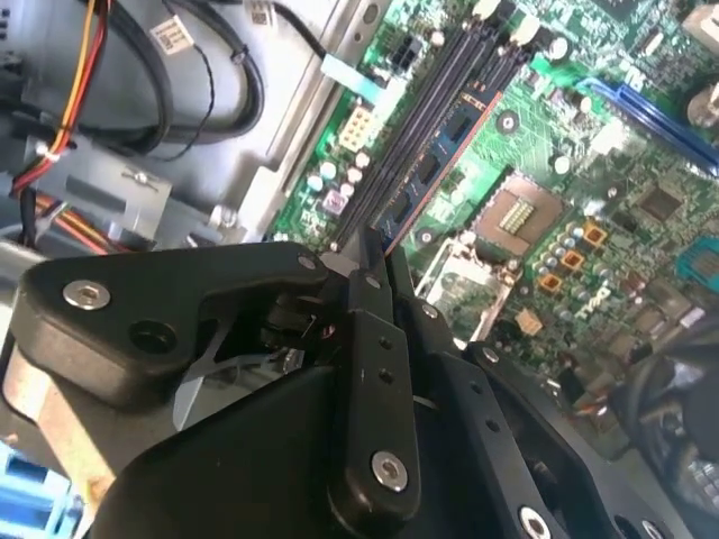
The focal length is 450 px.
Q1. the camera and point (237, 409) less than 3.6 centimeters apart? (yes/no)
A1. No.

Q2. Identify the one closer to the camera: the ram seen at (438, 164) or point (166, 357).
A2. Point (166, 357).

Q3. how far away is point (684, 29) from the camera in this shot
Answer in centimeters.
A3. ~20.8 centimeters.

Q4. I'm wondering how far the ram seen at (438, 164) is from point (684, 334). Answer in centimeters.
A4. ~18.8 centimeters.

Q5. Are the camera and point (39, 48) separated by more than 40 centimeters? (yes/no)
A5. No.

